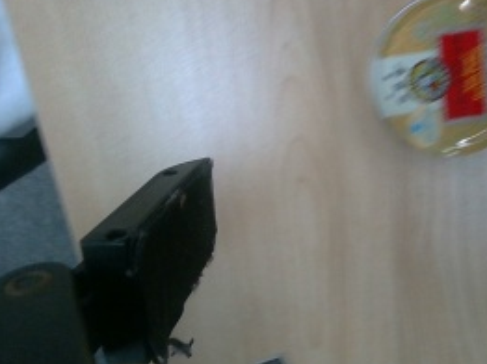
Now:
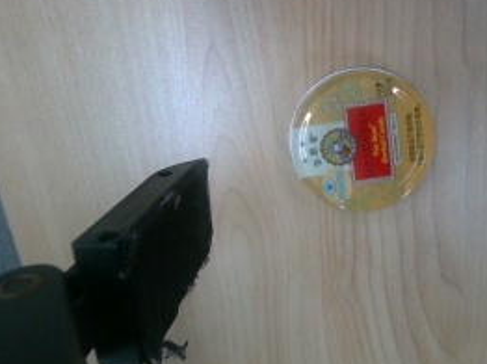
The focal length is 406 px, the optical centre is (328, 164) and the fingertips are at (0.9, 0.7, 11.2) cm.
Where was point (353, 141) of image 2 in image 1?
[446, 73]
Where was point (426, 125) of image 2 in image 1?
out of view
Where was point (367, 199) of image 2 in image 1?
[456, 142]
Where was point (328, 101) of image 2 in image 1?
[417, 27]
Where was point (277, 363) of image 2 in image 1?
[341, 333]
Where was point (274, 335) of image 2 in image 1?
[338, 302]
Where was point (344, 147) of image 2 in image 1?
[434, 81]
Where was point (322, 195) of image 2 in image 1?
[406, 138]
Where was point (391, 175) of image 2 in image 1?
[486, 113]
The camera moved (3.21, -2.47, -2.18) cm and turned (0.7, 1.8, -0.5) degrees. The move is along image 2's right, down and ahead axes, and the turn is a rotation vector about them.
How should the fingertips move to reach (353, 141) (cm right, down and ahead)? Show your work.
Same point in image 1: (446, 73)
Lens distortion: small
With the camera's turn undone = (446, 73) rotated by (-0.7, -1.8, 0.5) degrees = (433, 80)
Shift in x = 433 − 353 = 80 px
Pixels from centre = 433 − 328 = 105 px
Depth = (focal length × move right − pixels from centre × move ahead) ÷ shift = (406 × 3.21 − 105 × (-2.18)) ÷ 80 = (1303.26 − (-228.9)) ÷ 80 = 1532.16 ÷ 80 = 19.2 cm
Right of the camera = (x − centre x) × depth ÷ focal length = (353 − 328) × 19.2 ÷ 406 = 1.2 cm
Down from the camera = (y − centre y) × depth ÷ focal length = (141 − 164) × 19.2 ÷ 406 = -1.1 cm
Offset = (right, down, depth) − fingertips = (1.2, -1.1, 19.2) − (0.9, 0.7, 11.2) = (0.3, -1.8, 8.0) cm
Would the fingertips close on that exact spot? no
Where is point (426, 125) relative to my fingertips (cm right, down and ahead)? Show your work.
Same point in image 1: out of view, so can't triangulate
Estimated depth ≈ 19.3 cm
Right of the camera = (x − centre x) × depth ÷ focal length = (426 − 328) × 19.3 ÷ 406 = 4.7 cm
Down from the camera = (y − centre y) × depth ÷ focal length = (125 − 164) × 19.3 ÷ 406 = -1.9 cm
Offset = (right, down, depth) − fingertips = (4.7, -1.9, 19.3) − (0.9, 0.7, 11.2) = (3.8, -2.6, 8.1) cm
Would the fingertips close on that exact spot? no
